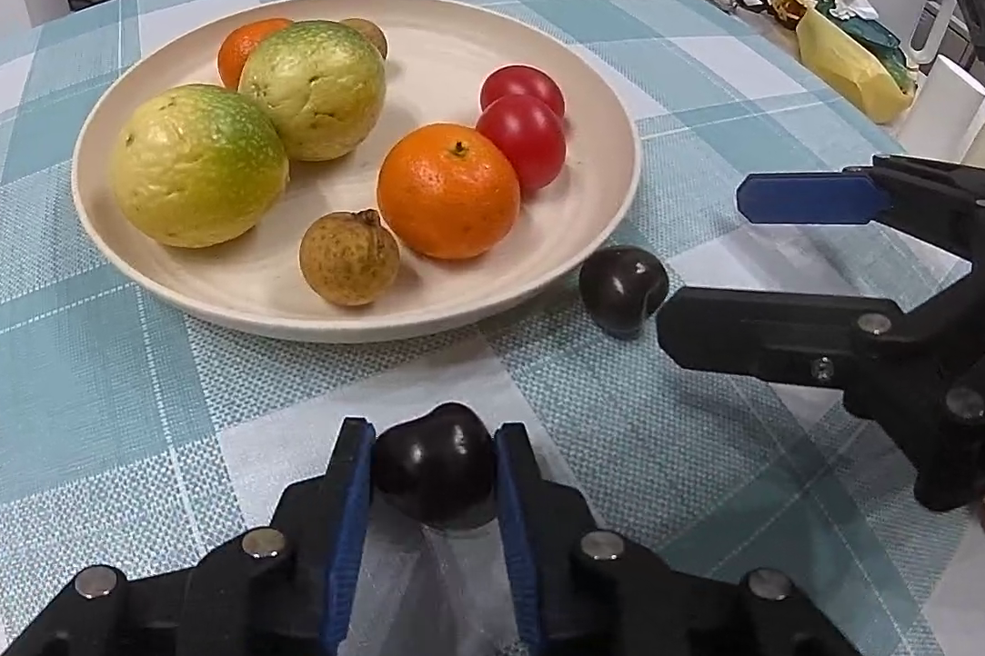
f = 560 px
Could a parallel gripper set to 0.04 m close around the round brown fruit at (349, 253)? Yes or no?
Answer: yes
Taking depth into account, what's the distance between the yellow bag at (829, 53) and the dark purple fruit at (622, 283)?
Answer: 22.3 in
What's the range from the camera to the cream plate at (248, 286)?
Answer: 6.1 in
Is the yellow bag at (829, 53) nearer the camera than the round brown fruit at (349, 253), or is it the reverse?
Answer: the round brown fruit
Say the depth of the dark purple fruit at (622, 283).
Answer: 5.7 in
